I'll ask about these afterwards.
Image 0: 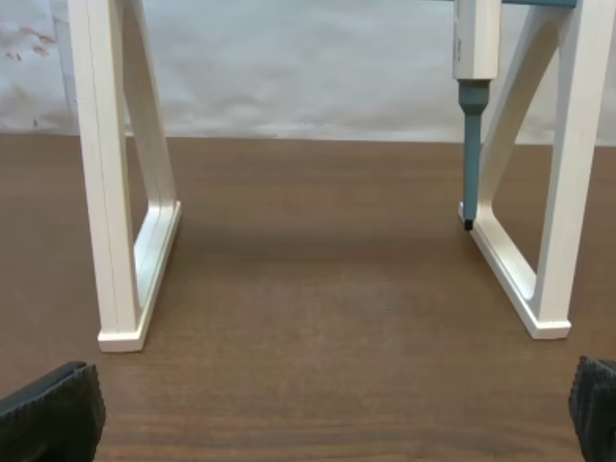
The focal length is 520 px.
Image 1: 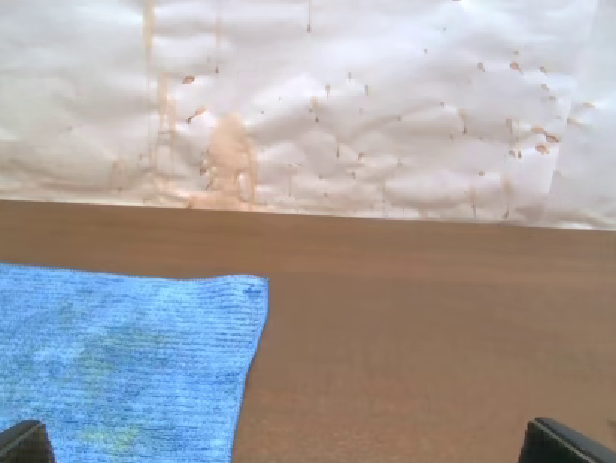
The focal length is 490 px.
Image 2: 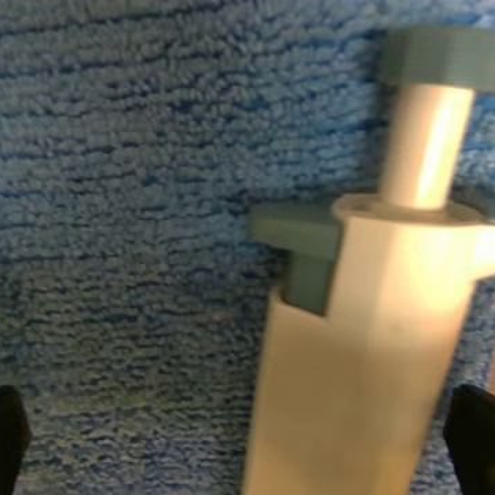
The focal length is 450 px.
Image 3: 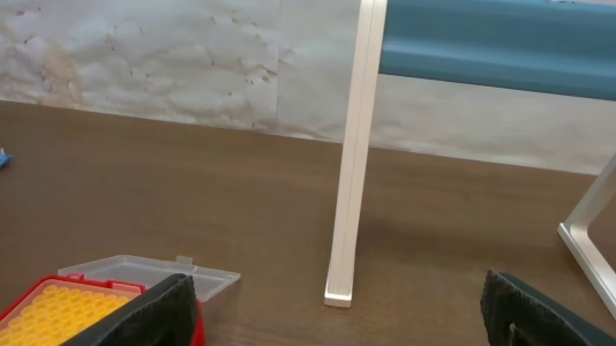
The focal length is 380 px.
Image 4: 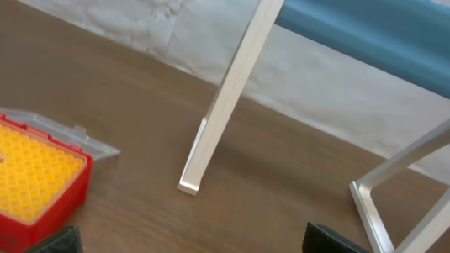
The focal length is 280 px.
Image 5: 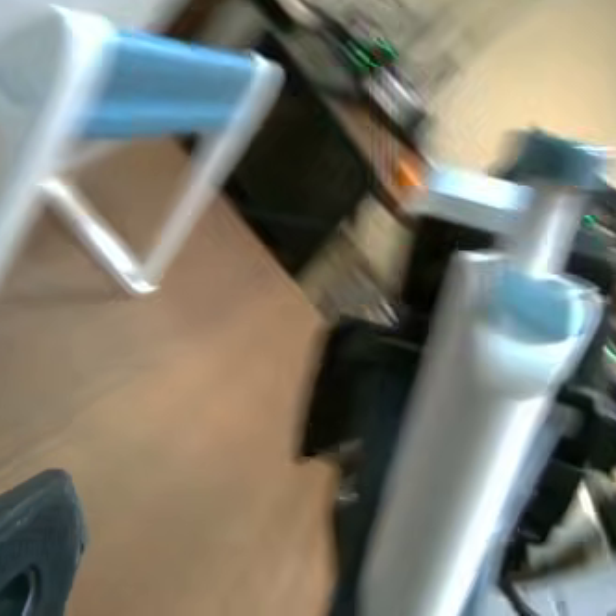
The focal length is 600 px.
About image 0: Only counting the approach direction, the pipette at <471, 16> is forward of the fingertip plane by 0.22 metres.
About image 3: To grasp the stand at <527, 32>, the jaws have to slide right.
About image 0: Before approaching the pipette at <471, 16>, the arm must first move 0.07 metres to the right and 0.03 metres up.
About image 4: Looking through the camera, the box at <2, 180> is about 0.22 metres away.
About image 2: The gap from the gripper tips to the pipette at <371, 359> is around 0.04 metres.
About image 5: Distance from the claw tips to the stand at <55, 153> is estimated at 0.32 metres.
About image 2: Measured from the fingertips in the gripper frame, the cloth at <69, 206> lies 0.03 metres to the left, 0.04 metres up and 0.01 metres forward.
